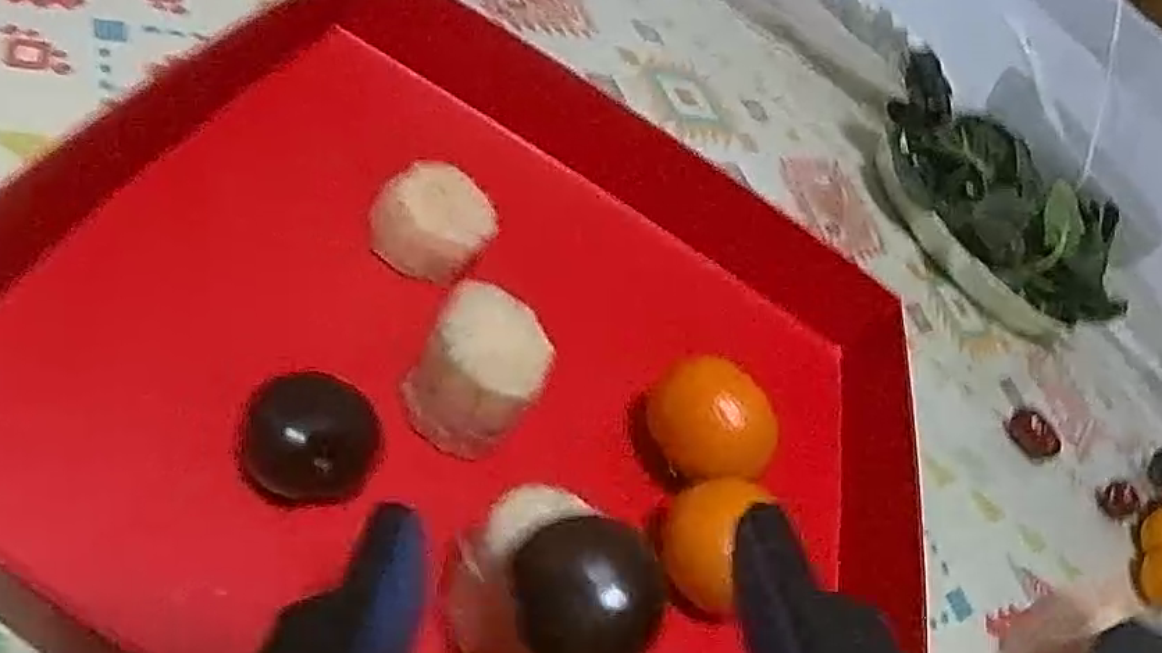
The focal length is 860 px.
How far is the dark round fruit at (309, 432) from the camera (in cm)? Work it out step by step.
Real span ≈ 2.6 cm
Edges: (309, 371), (309, 502)
Span in pixels = 502 - 371 = 131 px
Distance = focal length × real span / span in pixels = 860 × 2.6 / 131 = 17.1 cm
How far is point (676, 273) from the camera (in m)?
0.30
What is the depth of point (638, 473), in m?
0.23
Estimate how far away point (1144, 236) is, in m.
0.53
